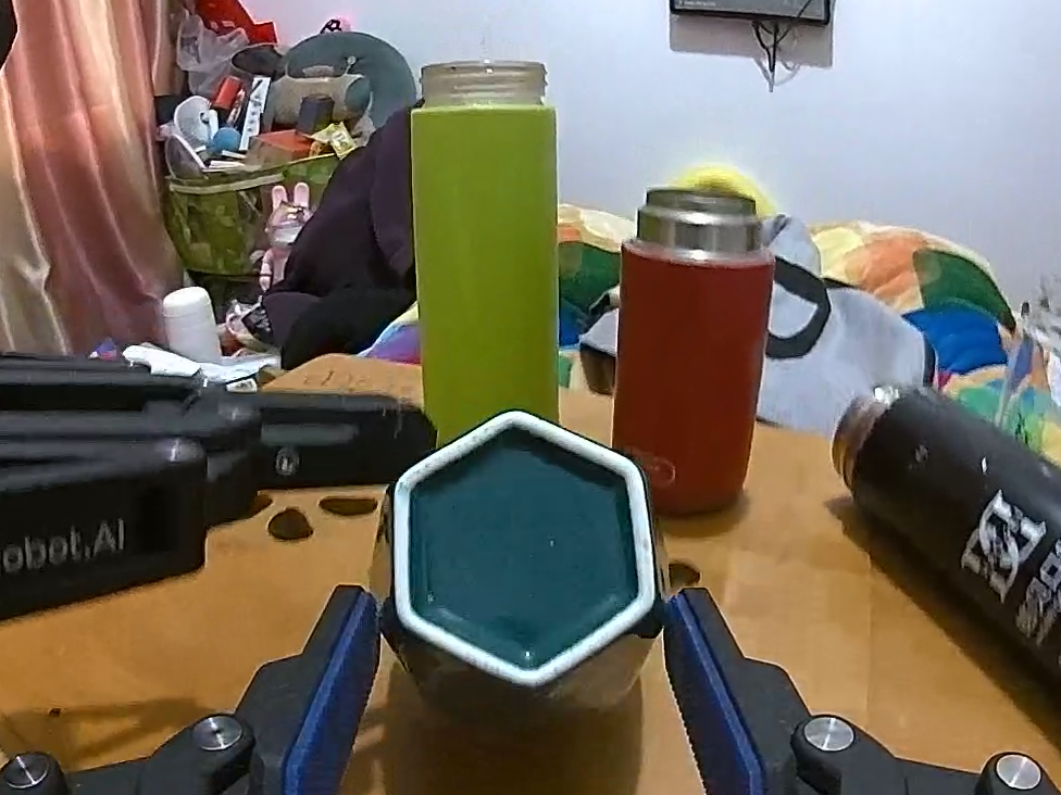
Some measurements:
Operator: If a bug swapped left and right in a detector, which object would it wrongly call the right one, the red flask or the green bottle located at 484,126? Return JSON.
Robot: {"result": "the green bottle"}
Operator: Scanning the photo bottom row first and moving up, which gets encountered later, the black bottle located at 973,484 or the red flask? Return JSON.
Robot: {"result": "the red flask"}
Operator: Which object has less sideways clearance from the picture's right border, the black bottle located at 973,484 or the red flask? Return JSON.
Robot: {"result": "the black bottle"}
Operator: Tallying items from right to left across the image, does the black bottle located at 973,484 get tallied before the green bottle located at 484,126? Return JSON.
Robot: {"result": "yes"}
